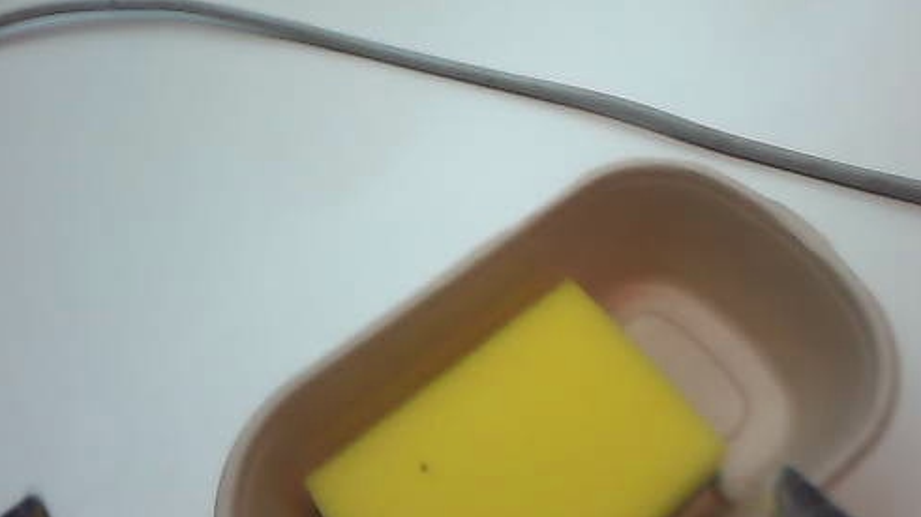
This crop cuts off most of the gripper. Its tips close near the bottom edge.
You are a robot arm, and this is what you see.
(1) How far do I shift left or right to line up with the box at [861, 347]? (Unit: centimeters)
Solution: right 13.1
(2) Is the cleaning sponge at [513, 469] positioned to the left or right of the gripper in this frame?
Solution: right
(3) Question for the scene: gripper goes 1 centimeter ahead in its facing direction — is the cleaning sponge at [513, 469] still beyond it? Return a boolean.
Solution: true
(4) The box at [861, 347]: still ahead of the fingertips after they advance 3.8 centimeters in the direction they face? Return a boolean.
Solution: true
